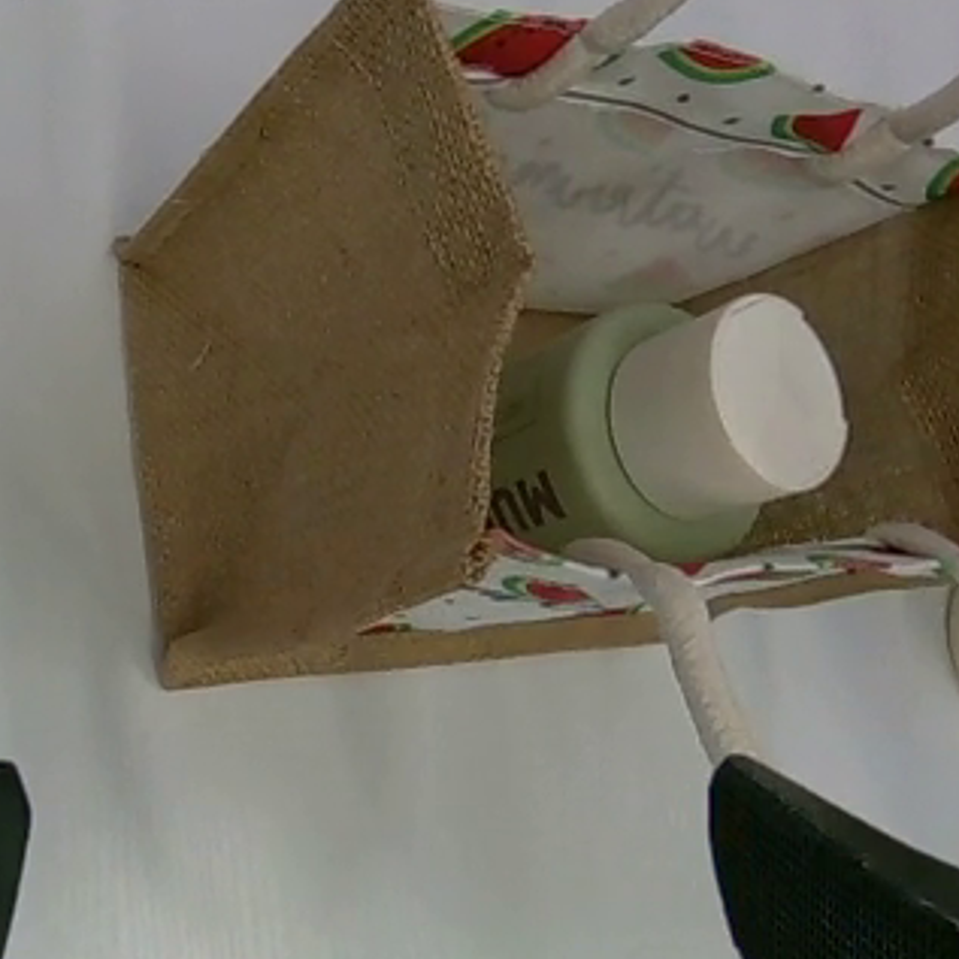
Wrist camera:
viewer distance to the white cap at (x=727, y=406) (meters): 0.264
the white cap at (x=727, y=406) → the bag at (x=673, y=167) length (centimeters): 10.6
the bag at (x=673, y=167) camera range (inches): 13.1
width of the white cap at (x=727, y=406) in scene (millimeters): 55
